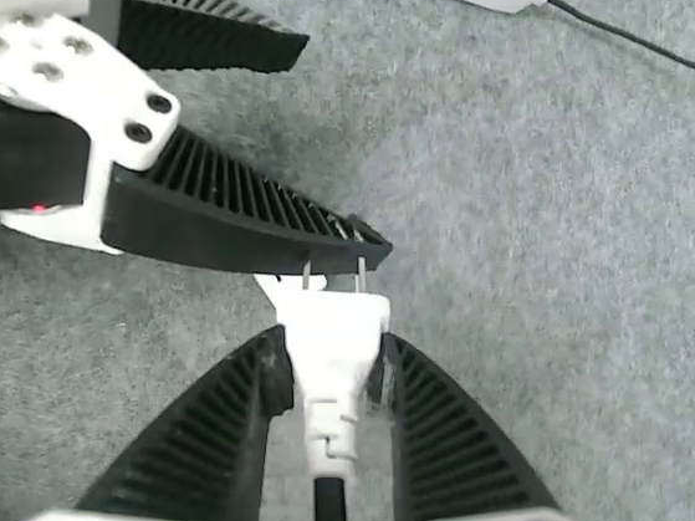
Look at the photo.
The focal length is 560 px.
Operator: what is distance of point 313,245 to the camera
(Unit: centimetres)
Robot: It's roughly 12.6 cm from the lens.
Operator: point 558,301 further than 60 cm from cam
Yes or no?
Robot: no
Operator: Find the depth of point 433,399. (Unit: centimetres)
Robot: The depth is 10.7 cm.
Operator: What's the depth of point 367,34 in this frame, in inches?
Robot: It's 11.6 in away.
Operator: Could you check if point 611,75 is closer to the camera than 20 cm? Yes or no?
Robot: no
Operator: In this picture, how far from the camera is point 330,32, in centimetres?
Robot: Somewhere near 28.9 cm.
